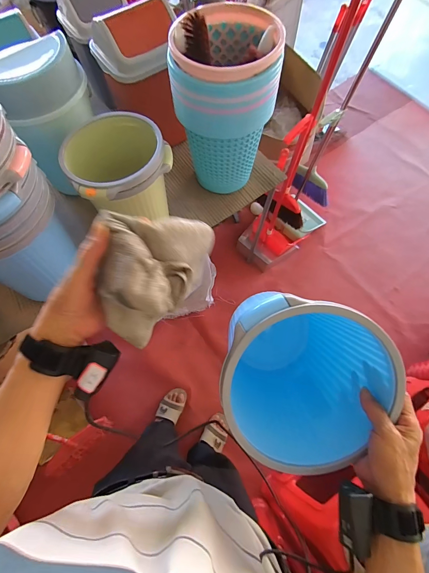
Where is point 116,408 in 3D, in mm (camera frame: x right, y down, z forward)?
(-472, 583, 1391)

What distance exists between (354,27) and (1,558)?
1928 millimetres

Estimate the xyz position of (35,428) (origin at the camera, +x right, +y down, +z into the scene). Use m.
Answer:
(-0.204, 0.160, 0.326)

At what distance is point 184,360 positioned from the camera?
147.4 cm

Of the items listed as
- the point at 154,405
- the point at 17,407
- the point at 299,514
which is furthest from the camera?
the point at 154,405

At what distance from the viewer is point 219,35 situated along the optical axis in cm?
72.0

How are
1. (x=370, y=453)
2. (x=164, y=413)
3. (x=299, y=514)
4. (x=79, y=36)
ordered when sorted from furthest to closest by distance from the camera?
(x=164, y=413) > (x=299, y=514) > (x=79, y=36) > (x=370, y=453)

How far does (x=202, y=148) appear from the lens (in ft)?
2.557

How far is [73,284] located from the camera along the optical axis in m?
0.305

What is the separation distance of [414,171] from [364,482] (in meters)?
1.962

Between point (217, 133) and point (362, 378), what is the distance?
621mm

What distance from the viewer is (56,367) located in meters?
0.323

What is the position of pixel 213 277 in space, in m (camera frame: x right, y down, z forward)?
(-0.008, -0.051, 1.577)

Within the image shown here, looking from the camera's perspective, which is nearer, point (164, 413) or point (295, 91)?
point (164, 413)

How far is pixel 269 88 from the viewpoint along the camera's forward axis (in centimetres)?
66.9

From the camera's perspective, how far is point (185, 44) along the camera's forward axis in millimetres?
632

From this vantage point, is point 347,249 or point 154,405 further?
point 347,249

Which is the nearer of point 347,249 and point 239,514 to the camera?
point 239,514

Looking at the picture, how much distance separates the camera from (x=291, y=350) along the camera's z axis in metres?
0.649

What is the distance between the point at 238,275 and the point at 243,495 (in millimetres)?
1080

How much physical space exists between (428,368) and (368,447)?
3.739ft

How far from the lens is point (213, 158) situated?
807 millimetres

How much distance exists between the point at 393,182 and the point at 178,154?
4.611 feet
